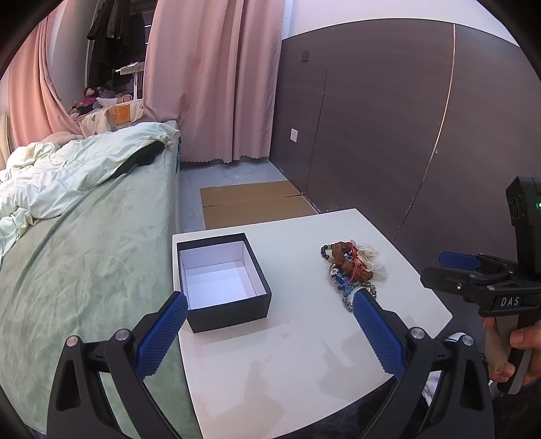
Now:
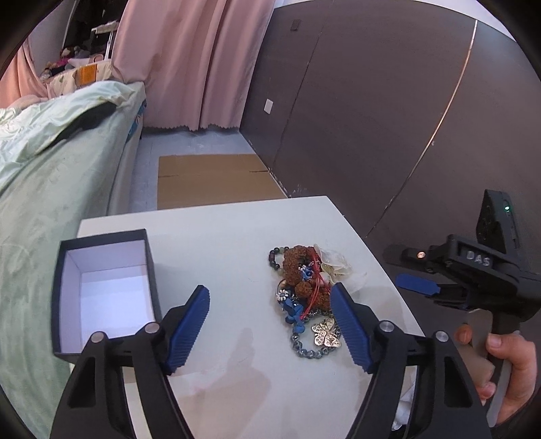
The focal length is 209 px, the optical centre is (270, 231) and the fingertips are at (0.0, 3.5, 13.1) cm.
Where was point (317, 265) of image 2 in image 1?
[355, 252]
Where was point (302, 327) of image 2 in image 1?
[349, 290]
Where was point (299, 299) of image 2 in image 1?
[345, 274]
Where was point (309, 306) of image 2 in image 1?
[352, 277]
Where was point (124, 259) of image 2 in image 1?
[222, 257]
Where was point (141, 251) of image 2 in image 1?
[239, 249]
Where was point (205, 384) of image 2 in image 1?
[289, 330]
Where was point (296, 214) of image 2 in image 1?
[334, 223]
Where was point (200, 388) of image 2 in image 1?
[286, 334]
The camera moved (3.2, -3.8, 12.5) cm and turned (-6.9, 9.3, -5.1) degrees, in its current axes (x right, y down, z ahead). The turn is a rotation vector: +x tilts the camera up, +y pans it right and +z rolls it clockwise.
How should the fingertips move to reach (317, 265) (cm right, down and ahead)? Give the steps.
Same point in image 1: (355, 252)
Lens distortion: small
Corrected for the turn = (355, 252) rotated by (6.9, -9.3, 5.1) degrees = (316, 232)
Parallax in y = 232 − 265 = -33 px
Pixels from centre = 232 − 231 = 1 px
Depth = (focal length × move down − pixels from centre × move ahead) / parallax = (209 × (-3.8) − 1 × 12.5) / (-33) = (-794.2 − 12.5) / (-33) = -806.7 / (-33) = 24.4 cm
Right of the camera ≈ 5.7 cm
Down from the camera ≈ 4.1 cm
From the fingertips = (right, down, depth) − fingertips = (5.7, 4.1, 24.4) − (0.0, 3.5, 13.1) = (5.7, 0.6, 11.3) cm
Would the fingertips close on that exact spot? no
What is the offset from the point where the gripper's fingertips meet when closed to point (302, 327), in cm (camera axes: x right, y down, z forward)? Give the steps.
Same point in image 1: (349, 290)
Lens distortion: small
Corrected for the turn = (349, 290) rotated by (6.9, -9.3, 5.1) degrees = (307, 266)
Parallax in y = 266 − 327 = -61 px
Pixels from centre = 266 − 231 = 35 px
Depth = (focal length × move down − pixels from centre × move ahead) / parallax = (209 × (-3.8) − 35 × 12.5) / (-61) = (-794.2 − 437.5) / (-61) = -1231.7 / (-61) = 20.2 cm
Right of the camera ≈ 3.3 cm
Down from the camera ≈ 10.1 cm
From the fingertips = (right, down, depth) − fingertips = (3.3, 10.1, 20.2) − (0.0, 3.5, 13.1) = (3.3, 6.6, 7.1) cm
Would the fingertips close on that exact spot? no
